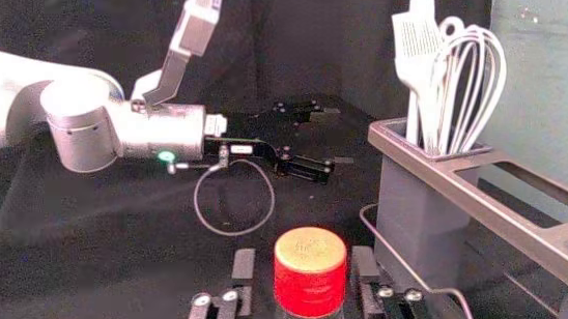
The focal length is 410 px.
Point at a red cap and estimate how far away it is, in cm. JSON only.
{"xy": [308, 265], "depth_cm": 13.4}
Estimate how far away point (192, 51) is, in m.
0.333
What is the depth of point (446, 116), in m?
0.279
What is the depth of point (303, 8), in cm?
84.8
